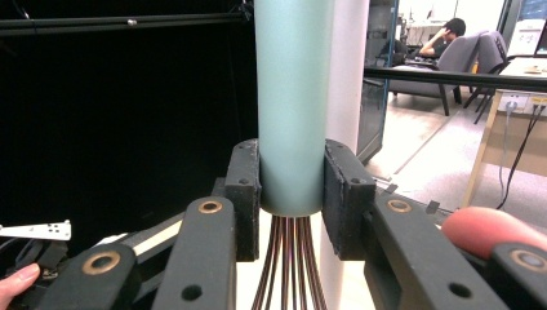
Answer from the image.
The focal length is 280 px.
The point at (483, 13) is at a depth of 3.8 m.
